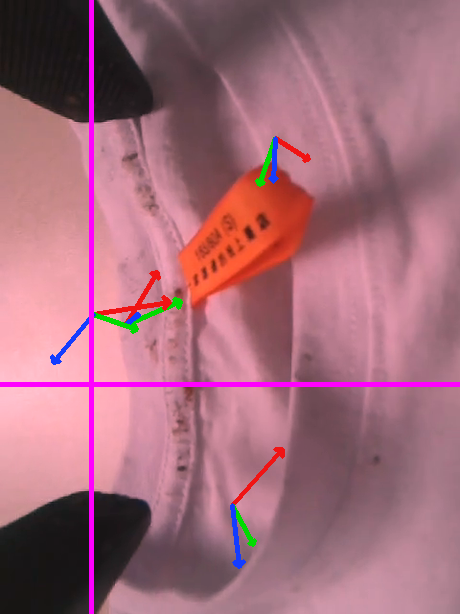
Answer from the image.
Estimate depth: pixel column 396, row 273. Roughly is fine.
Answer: 0.10 m
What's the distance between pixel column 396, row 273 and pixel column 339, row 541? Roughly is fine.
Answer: 0.07 m
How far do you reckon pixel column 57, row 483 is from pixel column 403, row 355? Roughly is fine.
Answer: 0.14 m
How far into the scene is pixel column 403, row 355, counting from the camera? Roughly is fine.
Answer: 0.10 m
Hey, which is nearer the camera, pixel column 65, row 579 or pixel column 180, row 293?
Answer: Pixel column 65, row 579
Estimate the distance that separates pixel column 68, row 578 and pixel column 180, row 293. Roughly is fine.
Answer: 0.07 m
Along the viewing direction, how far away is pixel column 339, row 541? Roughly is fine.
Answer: 0.11 m
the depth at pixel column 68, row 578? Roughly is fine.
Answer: 0.09 m
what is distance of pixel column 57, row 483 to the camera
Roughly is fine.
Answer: 0.17 m
